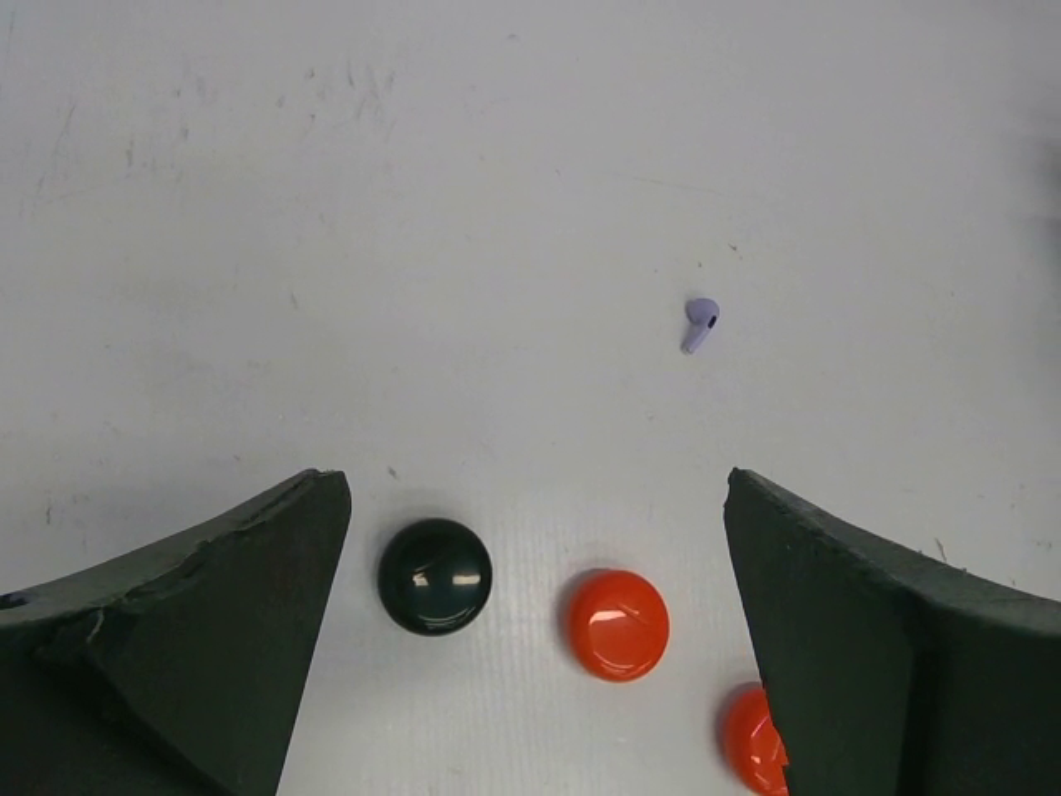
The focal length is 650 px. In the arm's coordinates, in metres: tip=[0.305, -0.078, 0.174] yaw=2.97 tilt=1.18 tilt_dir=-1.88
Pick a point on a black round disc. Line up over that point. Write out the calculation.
Black round disc: pixel (436, 572)
Where the gripper would land: (429, 532)
Offset right in the image ≈ 0.003 m
Offset up in the image ≈ -0.017 m
Image right, in the arm's axes = (cos(yaw), sin(yaw)) = (cos(2.97), sin(2.97)) = (-0.985, 0.171)
Image up, in the arm's axes = (-sin(yaw), cos(yaw)) = (-0.171, -0.985)
Move = offset right * image right + offset up * image up = 0.003 * (-0.985, 0.171) + (-0.017) * (-0.171, -0.985) = (0.000, 0.017) m
Target = tip + move = (0.305, -0.078) + (0.000, 0.017) = (0.305, -0.061) m
Distance to move = sqrt(0.000^2 + 0.017^2) = 0.017 m
Lined up already (within 0.02 m)? 0.017 < 0.02, so yes
